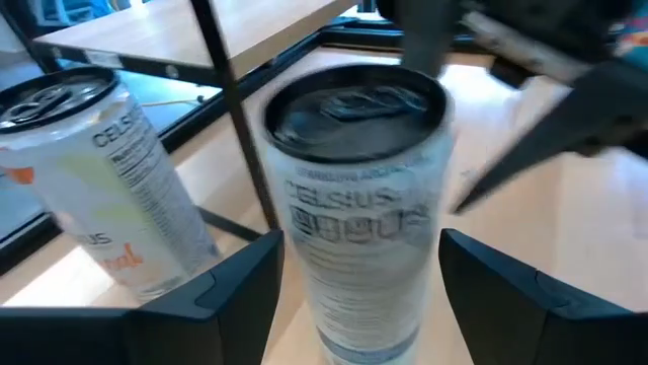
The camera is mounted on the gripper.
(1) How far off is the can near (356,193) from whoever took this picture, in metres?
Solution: approx. 0.081 m
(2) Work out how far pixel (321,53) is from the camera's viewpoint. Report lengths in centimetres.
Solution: approx. 55.1 cm
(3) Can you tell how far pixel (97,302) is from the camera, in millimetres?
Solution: approx. 235 mm
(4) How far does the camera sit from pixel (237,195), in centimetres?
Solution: approx. 30.8 cm
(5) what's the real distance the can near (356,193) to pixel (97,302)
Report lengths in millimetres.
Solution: approx. 246 mm
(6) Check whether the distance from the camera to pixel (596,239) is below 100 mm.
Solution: nope
